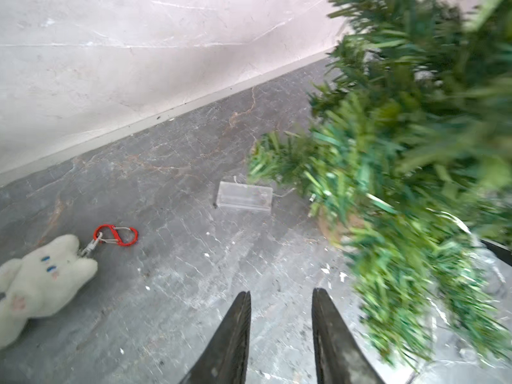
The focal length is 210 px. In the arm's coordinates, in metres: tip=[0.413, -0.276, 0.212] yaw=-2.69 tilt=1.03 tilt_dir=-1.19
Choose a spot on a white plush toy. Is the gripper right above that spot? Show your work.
White plush toy: pixel (40, 280)
Where the gripper would land: (262, 317)
Error right in the image ≈ -0.224 m
Error up in the image ≈ 0.029 m
Image right, in the arm's axes = (cos(yaw), sin(yaw)) = (cos(-2.69), sin(-2.69)) = (-0.900, -0.436)
Image up, in the arm's axes = (-sin(yaw), cos(yaw)) = (0.436, -0.900)
Move = error right · image right + error up · image up = -0.224 · (-0.900, -0.436) + 0.029 · (0.436, -0.900) = (0.214, 0.072) m
New position = tip + move = (0.413, -0.276) + (0.214, 0.072) = (0.627, -0.204) m
Distance to move = √(0.214² + 0.072²) = 0.226 m
Lined up (within 0.02 m)? 0.226 ≥ 0.02, so no
